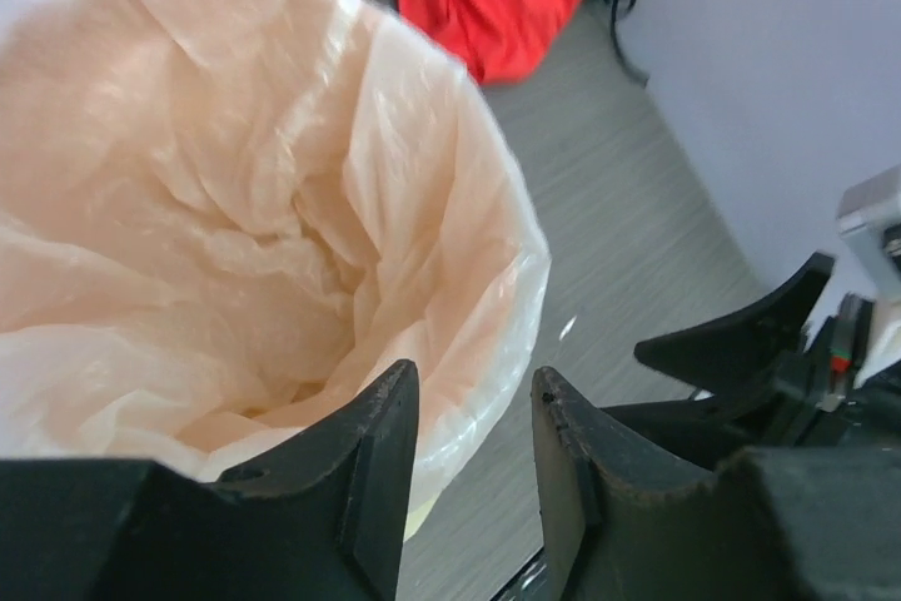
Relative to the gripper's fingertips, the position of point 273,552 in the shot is lower.
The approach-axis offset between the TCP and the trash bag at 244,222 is 21.1 cm.
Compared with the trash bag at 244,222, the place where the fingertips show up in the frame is lower.
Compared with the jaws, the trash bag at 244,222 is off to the left.
